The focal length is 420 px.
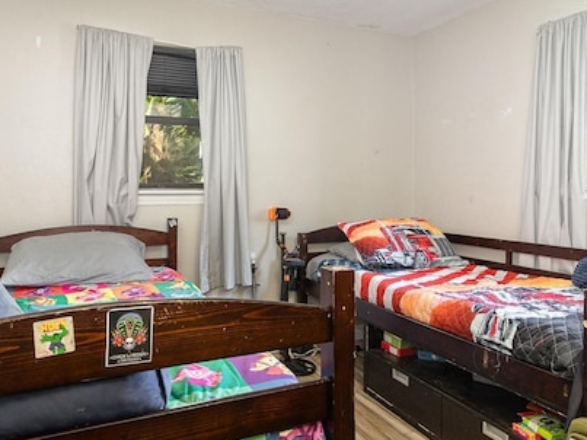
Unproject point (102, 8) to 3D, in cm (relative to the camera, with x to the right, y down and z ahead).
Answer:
(-128, -141, 265)

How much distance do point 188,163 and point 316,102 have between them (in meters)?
1.16

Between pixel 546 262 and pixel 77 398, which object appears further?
pixel 546 262

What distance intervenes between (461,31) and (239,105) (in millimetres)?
1833

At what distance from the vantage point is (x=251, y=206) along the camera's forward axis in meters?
3.16

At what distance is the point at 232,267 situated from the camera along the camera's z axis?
117 inches

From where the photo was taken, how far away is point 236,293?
3.17m

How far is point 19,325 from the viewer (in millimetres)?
688

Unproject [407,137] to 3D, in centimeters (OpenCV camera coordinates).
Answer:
(99, -73, 381)

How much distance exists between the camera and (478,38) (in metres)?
3.23

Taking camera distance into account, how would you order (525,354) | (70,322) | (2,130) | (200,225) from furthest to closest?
(200,225), (2,130), (525,354), (70,322)

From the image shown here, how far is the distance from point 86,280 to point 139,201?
0.76 meters

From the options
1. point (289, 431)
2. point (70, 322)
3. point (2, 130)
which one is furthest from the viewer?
point (2, 130)

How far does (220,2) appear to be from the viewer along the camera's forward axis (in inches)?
116

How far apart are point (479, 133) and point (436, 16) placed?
99 centimetres

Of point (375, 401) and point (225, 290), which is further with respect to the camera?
point (225, 290)

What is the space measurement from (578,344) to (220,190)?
2157 mm

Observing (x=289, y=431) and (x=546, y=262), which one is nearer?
(x=289, y=431)

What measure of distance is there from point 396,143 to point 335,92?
0.73 meters

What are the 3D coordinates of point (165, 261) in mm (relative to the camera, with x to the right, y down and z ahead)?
(-895, 285, 2849)

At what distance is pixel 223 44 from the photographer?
3021mm

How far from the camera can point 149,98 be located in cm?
288

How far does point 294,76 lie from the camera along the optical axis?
3299 millimetres
